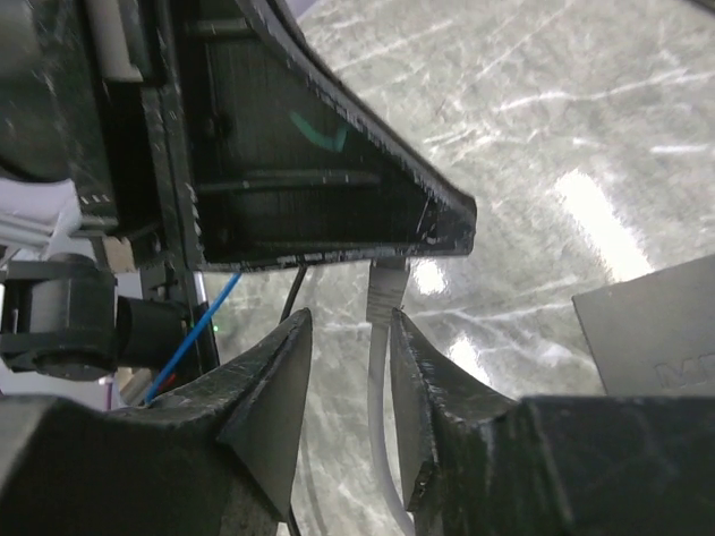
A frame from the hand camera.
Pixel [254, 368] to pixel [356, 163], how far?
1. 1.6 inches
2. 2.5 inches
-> 2. 2.5 inches
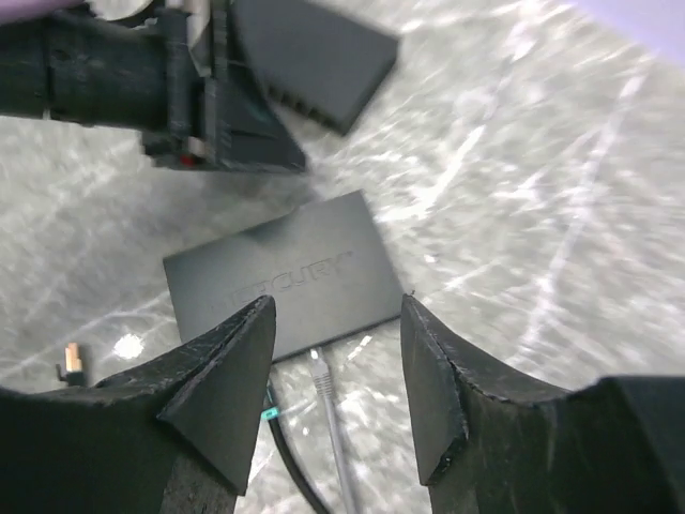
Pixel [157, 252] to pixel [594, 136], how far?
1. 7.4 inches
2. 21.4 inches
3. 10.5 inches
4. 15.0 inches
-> 4. 15.0 inches
